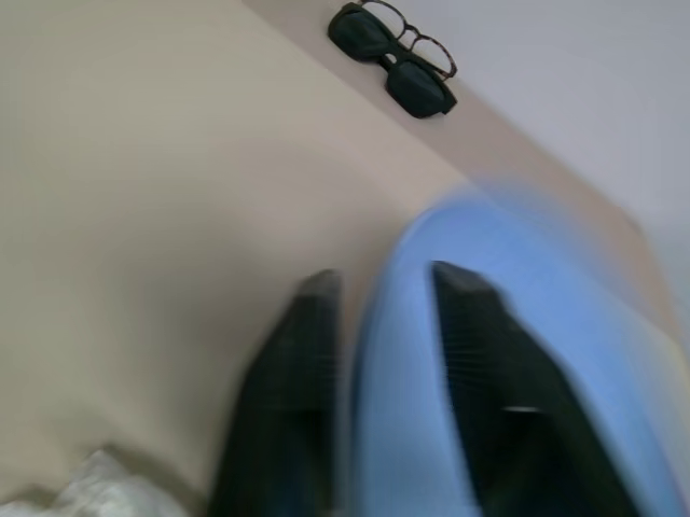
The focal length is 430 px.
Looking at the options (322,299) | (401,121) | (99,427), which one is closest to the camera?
(322,299)

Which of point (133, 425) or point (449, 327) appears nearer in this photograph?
point (449, 327)

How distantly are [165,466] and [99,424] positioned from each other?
0.078ft

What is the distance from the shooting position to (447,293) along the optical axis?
0.086 meters

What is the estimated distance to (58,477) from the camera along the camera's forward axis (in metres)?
0.117

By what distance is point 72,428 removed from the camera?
0.411ft

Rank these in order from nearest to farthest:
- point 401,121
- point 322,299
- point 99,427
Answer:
point 322,299, point 99,427, point 401,121

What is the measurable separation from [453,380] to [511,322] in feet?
0.051

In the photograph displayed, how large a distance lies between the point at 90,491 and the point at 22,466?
0.019 m

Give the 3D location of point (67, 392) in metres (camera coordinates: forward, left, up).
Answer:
(0.130, 0.084, -0.043)

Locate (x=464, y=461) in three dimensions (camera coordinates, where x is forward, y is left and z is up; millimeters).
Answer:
(73, -21, -36)

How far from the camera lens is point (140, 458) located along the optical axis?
129mm

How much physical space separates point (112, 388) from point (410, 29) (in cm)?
47.1

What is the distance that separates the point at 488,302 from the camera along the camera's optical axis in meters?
0.078

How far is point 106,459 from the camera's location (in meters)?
0.125

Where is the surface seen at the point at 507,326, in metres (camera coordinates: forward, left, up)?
(0.072, -0.028, -0.012)

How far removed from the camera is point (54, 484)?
0.116 metres

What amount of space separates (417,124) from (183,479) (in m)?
0.342

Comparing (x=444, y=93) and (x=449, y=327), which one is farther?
(x=444, y=93)

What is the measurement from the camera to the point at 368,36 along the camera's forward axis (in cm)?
40.1

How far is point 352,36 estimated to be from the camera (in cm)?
39.9

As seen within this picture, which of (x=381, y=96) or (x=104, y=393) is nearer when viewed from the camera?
(x=104, y=393)
